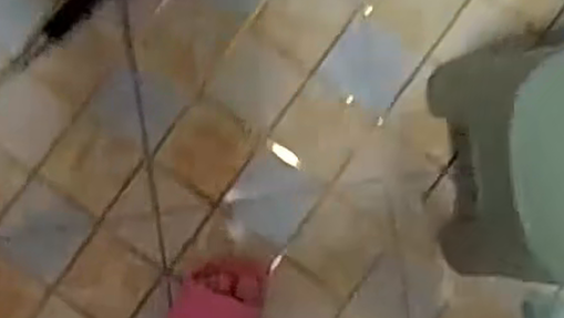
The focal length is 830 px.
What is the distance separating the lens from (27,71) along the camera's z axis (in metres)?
1.037

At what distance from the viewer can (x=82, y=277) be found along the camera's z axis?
41.50 inches

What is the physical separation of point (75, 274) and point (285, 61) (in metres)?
0.389

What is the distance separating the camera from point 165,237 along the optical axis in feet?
3.527

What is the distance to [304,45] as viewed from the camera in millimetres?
1084

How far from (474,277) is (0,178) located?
623 millimetres

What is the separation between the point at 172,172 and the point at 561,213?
1.552ft

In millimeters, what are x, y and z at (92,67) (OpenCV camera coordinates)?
(-244, -119, 1046)

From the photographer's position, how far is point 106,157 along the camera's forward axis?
3.464ft

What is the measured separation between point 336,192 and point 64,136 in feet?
1.177

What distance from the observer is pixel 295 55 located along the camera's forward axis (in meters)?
1.085

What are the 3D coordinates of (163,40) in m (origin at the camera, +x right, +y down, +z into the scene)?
(-0.154, -0.154, 1.059)

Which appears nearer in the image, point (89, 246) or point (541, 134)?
point (541, 134)

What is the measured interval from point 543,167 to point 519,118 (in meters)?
0.056

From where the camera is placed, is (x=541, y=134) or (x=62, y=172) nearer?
(x=541, y=134)

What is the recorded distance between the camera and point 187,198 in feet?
3.551

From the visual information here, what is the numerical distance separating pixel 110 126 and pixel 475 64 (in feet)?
1.554

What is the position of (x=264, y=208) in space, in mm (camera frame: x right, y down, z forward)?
(-24, 64, 1065)

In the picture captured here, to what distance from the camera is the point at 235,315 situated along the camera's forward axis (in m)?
1.061

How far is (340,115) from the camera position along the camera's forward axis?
108.2 centimetres

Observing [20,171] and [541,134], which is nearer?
[541,134]
